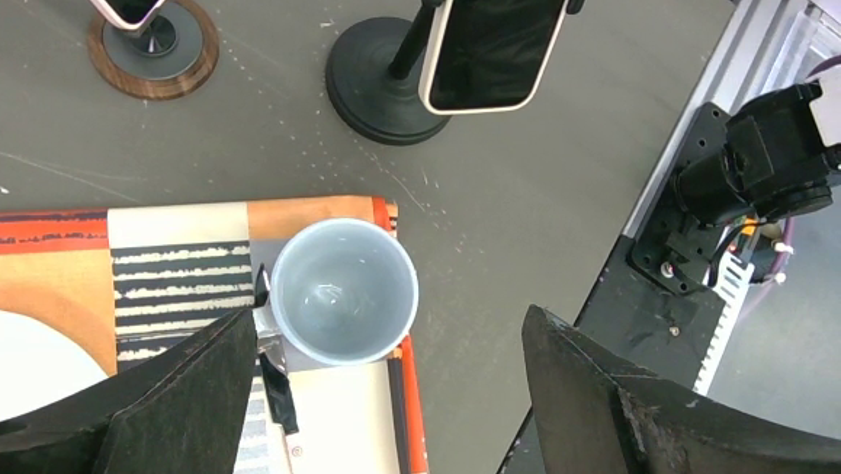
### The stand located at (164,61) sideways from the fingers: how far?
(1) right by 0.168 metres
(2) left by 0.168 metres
(2) left by 0.168 metres

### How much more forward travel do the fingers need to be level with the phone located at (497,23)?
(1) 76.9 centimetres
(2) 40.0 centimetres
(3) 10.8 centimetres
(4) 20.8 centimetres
(4) 20.8 centimetres

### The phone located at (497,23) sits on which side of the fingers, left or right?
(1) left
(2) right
(2) right

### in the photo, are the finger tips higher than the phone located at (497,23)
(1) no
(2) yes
(1) no

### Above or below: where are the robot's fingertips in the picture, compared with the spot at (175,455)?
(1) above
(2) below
(1) above

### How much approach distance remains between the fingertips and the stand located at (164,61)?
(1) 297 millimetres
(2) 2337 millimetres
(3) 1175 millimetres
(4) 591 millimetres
(1) 297 millimetres

